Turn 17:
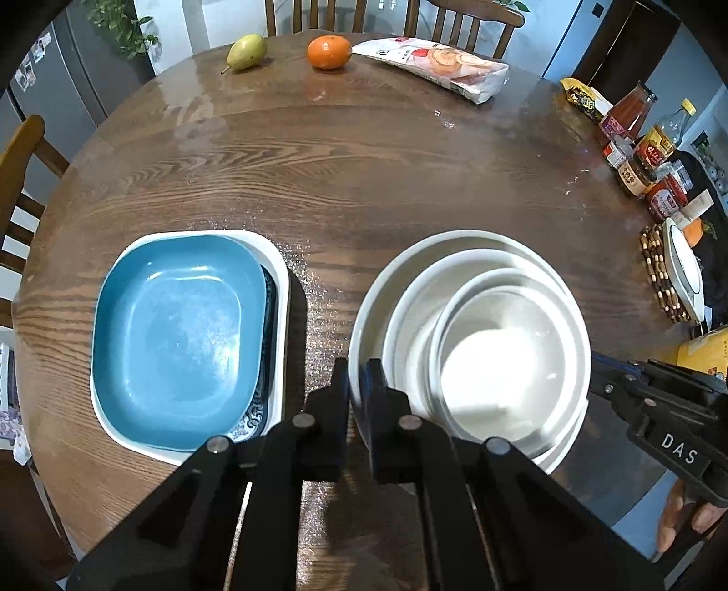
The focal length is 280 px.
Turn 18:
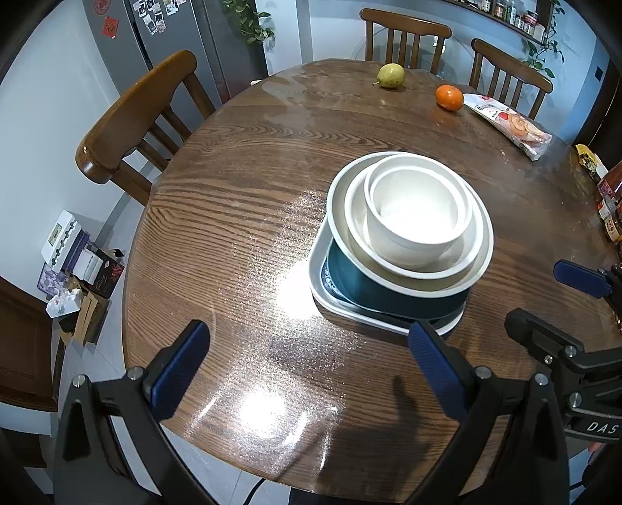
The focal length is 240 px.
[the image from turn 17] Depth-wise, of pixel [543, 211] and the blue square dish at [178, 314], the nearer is the blue square dish at [178, 314].
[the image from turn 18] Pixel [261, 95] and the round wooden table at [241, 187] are 11 in apart.
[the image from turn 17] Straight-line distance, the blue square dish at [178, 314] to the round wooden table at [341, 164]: 7 in.
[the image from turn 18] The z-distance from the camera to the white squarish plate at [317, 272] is 8 in.
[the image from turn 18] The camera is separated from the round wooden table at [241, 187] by 11 in.
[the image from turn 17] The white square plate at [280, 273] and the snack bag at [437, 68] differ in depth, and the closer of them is the white square plate.
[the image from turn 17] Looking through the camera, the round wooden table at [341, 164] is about 9 in away.
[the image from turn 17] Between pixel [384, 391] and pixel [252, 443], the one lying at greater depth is pixel [384, 391].
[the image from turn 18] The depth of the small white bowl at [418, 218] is 7 in.
